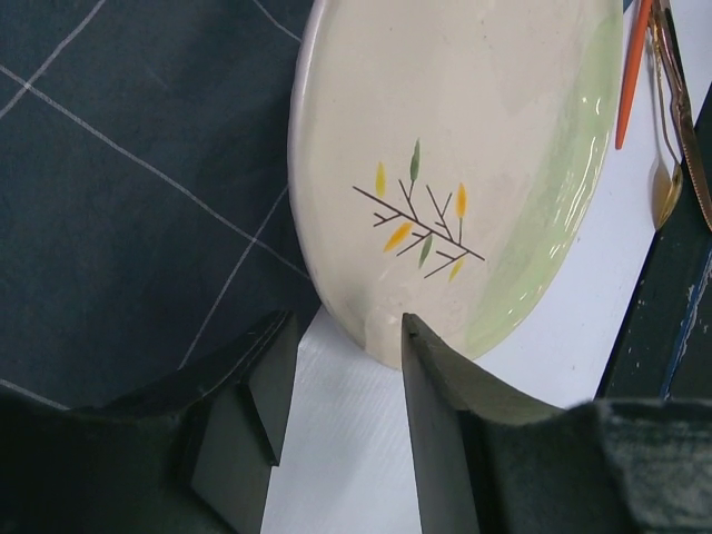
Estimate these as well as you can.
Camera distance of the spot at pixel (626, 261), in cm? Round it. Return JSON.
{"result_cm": 31}
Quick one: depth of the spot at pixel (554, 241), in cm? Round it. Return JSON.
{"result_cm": 25}
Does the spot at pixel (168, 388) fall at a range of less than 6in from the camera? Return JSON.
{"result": true}
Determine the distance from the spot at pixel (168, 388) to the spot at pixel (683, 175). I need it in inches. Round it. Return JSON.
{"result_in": 16}
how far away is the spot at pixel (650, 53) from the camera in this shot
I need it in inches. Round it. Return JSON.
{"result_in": 13}
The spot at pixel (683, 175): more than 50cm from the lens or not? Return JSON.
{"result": false}
